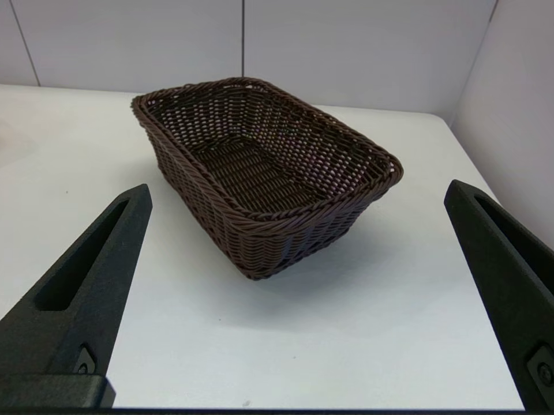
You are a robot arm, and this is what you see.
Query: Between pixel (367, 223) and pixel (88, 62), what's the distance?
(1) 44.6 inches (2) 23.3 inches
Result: (2) 23.3 inches
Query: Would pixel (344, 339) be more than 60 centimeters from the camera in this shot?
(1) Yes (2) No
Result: (2) No
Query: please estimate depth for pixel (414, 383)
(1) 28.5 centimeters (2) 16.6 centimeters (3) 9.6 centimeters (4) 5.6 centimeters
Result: (1) 28.5 centimeters
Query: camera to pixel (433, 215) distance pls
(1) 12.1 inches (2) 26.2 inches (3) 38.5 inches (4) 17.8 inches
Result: (4) 17.8 inches
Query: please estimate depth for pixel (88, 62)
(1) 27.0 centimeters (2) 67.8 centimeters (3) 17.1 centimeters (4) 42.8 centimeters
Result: (2) 67.8 centimeters
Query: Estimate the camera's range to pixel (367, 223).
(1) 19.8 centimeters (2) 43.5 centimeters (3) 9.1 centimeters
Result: (2) 43.5 centimeters
